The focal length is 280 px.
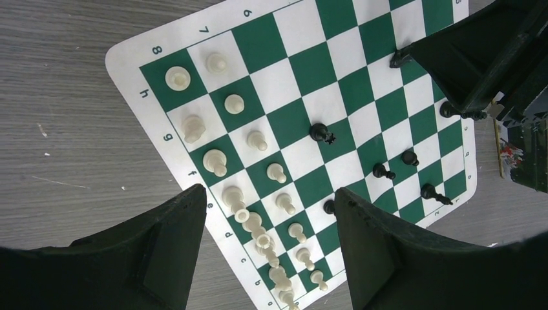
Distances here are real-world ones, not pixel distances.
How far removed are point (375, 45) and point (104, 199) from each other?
0.274 m

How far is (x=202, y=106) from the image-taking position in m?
0.225

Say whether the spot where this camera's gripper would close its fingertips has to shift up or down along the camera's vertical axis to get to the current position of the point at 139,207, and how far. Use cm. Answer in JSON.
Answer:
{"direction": "down", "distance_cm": 2.5}

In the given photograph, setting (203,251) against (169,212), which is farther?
(203,251)

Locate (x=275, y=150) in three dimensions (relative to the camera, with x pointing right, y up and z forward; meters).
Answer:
(0.002, 0.006, 0.261)

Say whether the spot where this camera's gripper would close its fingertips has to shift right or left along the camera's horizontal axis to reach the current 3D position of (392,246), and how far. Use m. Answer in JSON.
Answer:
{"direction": "right", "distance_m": 0.035}

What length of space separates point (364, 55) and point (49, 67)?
25.0 cm

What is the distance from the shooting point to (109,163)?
21.5 cm

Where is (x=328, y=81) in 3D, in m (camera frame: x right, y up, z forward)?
(0.050, 0.069, 0.257)

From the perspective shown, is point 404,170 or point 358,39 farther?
point 404,170

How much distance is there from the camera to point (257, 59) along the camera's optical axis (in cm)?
22.9

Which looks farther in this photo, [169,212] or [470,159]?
[470,159]

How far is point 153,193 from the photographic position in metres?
0.235

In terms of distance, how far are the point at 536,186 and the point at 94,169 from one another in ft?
1.642

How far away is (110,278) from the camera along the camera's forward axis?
0.202 feet

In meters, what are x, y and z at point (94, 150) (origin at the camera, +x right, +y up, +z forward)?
(-0.135, 0.005, 0.209)

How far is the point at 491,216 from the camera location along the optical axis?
42.5 centimetres

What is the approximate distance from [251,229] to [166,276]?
168 millimetres

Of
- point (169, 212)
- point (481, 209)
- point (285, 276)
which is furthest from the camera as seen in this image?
point (481, 209)

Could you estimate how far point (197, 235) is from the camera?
0.131 m

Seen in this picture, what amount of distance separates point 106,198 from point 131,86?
92 millimetres

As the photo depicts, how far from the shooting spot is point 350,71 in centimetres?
26.2

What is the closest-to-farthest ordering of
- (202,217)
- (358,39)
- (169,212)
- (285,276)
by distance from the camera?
1. (169,212)
2. (202,217)
3. (358,39)
4. (285,276)

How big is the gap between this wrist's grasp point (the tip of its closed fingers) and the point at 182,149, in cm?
11.2

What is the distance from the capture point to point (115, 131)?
21.0 cm

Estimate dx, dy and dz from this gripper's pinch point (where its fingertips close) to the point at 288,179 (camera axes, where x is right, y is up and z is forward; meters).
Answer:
(0.017, -0.005, 0.127)

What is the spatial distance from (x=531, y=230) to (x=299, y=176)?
18.97 inches
